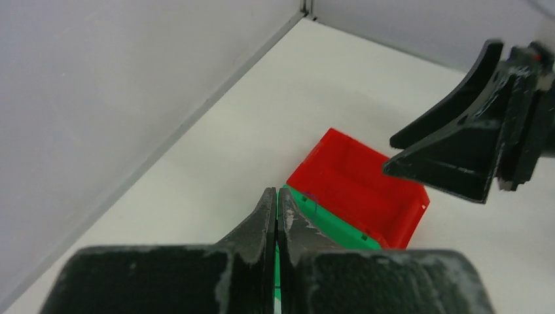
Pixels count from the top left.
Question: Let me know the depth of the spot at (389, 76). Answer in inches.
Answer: 23.7 inches

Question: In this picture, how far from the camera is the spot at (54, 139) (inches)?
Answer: 14.4 inches

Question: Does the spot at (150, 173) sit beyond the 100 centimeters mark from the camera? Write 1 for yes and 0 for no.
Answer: 0

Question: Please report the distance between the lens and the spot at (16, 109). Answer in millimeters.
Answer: 314 millimeters

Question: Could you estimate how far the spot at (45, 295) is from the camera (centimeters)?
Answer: 39.4 centimeters

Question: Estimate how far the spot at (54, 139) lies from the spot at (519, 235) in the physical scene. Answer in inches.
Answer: 26.3 inches

